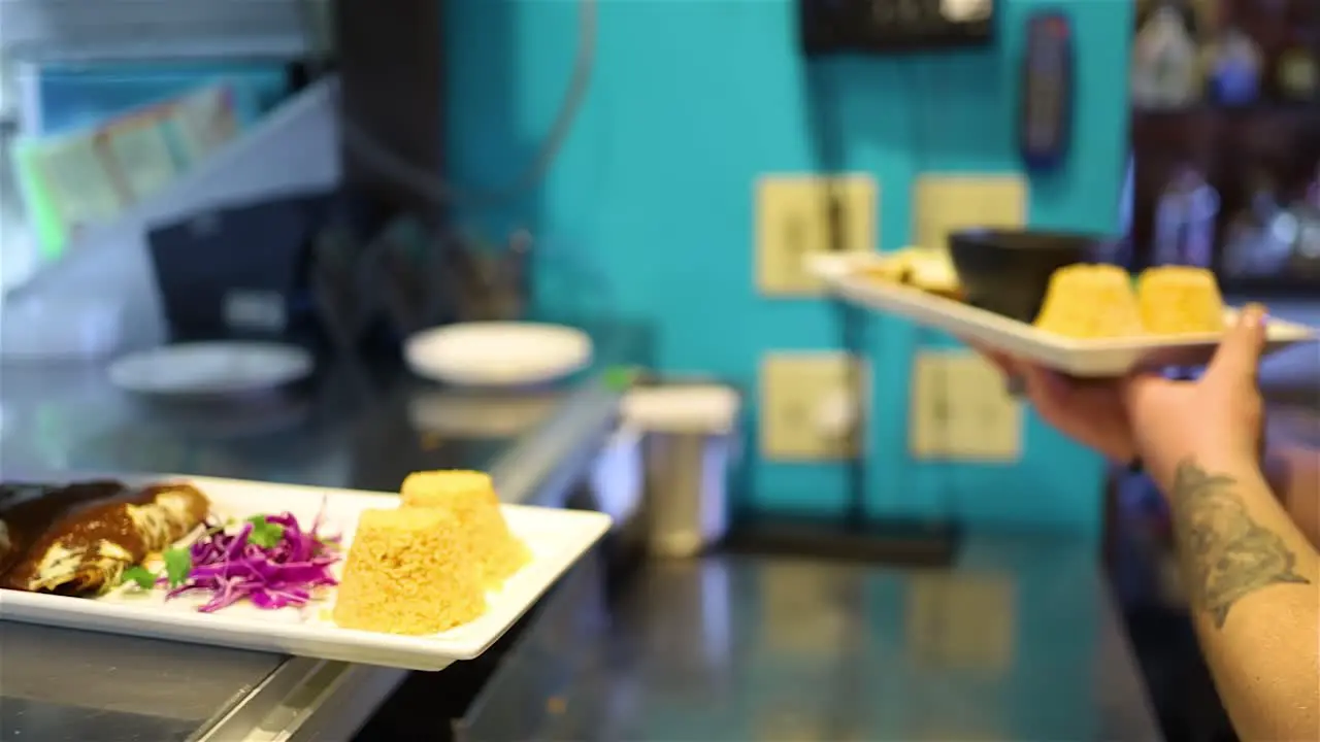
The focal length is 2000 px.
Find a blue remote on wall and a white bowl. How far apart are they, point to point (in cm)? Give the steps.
Blue remote on wall: at (1047, 92), depth ≈ 206.3 cm
White bowl: at (498, 352), depth ≈ 205.0 cm
Difference in the image plane ≈ 62.6 cm
Depth difference = 206.3 - 205.0 = 1.3 cm
Distance = √(difference in the image plane² + depth difference²) = √(62.6² + 1.3²) = 62.6 cm
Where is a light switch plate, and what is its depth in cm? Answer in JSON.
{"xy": [806, 227], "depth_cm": 216.1}
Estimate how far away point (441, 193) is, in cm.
223.9
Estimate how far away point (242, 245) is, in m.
2.167
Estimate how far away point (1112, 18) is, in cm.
207.7
